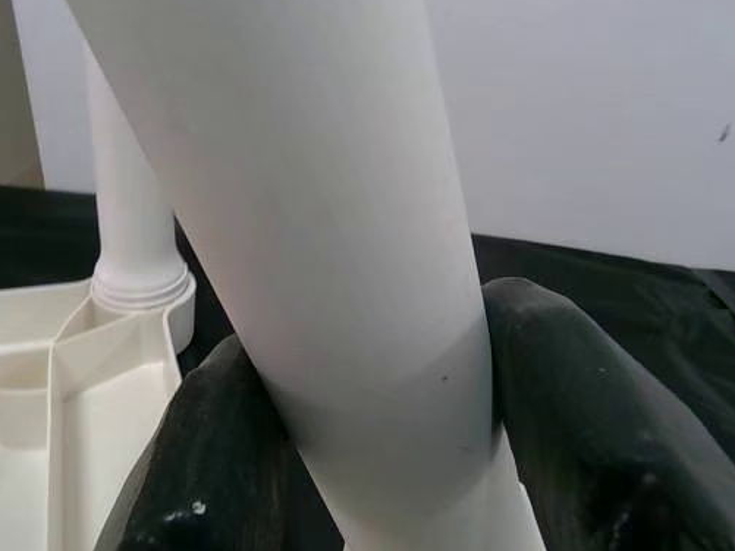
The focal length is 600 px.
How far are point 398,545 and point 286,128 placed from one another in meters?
0.067

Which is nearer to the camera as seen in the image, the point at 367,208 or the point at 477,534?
the point at 367,208

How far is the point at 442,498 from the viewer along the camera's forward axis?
0.085 m

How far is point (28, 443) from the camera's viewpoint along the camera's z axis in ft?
0.919

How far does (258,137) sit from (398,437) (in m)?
0.042

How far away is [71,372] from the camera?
1.047ft

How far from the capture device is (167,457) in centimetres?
6.4

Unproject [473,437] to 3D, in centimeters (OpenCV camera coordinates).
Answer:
(1.4, 2.2, 8.1)

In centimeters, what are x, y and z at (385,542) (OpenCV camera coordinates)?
(0.3, 4.3, 9.3)

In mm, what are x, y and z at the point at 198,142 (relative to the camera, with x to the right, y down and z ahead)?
(-18, -14, 62)

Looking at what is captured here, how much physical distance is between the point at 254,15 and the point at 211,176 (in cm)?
1.7

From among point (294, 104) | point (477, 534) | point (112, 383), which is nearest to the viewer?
point (294, 104)

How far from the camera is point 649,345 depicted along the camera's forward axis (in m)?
0.479

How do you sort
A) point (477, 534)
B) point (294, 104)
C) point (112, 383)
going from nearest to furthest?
point (294, 104) < point (477, 534) < point (112, 383)

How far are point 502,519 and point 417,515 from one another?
15 mm

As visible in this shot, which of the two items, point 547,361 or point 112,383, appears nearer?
point 547,361

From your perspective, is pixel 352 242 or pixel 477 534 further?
pixel 477 534

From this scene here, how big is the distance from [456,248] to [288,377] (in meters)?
0.027

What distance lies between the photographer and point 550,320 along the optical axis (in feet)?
0.246

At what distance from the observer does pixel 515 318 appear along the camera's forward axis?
0.078m

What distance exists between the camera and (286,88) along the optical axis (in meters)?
0.059

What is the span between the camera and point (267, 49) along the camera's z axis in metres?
0.057
